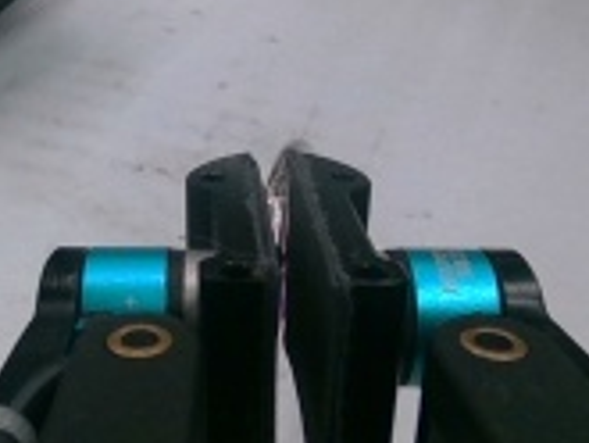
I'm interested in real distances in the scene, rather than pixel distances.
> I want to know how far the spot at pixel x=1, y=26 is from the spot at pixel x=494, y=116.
18.1 cm
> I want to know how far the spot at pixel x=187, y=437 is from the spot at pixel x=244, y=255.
3.0 cm
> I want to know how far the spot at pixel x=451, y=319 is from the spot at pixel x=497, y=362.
0.8 cm
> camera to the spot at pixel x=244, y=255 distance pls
8.7 cm
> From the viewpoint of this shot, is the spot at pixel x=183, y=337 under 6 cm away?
no
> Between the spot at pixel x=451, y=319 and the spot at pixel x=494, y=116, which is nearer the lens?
the spot at pixel x=451, y=319
